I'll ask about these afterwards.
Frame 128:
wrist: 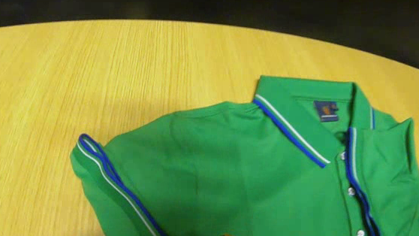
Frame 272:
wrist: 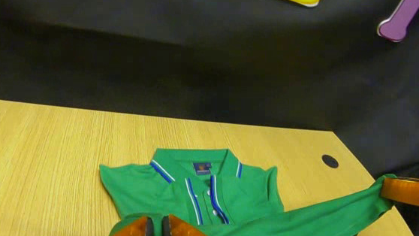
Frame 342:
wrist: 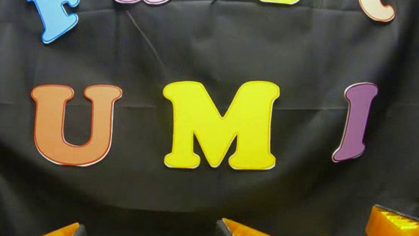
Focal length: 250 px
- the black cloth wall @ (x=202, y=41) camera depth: 0.656m
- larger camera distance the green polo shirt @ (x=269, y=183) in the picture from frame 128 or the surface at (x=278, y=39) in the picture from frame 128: The surface at (x=278, y=39) in the picture from frame 128
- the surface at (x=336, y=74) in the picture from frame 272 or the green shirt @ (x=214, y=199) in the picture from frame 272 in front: The green shirt @ (x=214, y=199) in the picture from frame 272
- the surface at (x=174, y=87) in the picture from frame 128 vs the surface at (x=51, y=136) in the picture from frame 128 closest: The surface at (x=51, y=136) in the picture from frame 128
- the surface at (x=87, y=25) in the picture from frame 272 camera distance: 0.325m
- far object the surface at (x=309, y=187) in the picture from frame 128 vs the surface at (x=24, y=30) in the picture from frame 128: The surface at (x=24, y=30) in the picture from frame 128
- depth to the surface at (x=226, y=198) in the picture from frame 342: 0.663m
